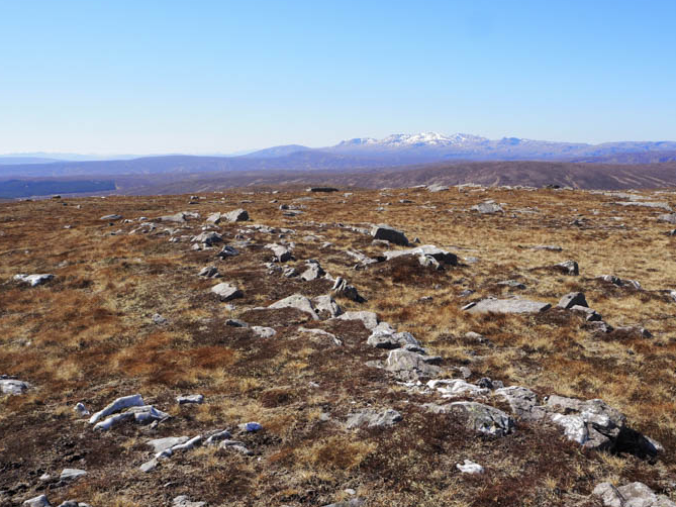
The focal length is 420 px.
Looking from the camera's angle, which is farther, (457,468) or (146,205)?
(146,205)

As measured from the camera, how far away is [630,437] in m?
10.8

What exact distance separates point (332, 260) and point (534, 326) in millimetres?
17096

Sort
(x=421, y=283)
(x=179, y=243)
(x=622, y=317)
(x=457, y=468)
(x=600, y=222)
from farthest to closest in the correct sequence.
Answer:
(x=600, y=222)
(x=179, y=243)
(x=421, y=283)
(x=622, y=317)
(x=457, y=468)

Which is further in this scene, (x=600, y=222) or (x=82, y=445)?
(x=600, y=222)

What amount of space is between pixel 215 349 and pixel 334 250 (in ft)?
61.9

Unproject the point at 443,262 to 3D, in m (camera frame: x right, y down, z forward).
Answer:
(8.13, 0.69, 32.01)

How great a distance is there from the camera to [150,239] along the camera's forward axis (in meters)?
42.6

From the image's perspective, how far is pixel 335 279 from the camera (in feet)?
91.1

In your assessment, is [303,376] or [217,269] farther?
[217,269]

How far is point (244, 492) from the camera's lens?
9438 millimetres

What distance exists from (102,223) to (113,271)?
26.9 meters

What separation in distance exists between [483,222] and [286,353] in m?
42.7

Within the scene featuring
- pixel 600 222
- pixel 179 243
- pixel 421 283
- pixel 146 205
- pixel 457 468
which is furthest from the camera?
pixel 146 205

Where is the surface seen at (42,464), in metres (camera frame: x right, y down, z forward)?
(-7.80, 5.60, 11.43)

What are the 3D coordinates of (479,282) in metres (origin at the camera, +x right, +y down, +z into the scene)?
(9.84, 2.02, 28.63)

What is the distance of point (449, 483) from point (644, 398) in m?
9.03

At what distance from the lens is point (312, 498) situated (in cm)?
918

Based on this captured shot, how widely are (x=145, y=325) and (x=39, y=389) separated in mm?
6617

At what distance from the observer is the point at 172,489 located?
32.1ft

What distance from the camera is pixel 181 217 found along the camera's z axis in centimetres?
5348

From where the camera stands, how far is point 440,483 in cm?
936

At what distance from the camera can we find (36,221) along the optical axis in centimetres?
6184
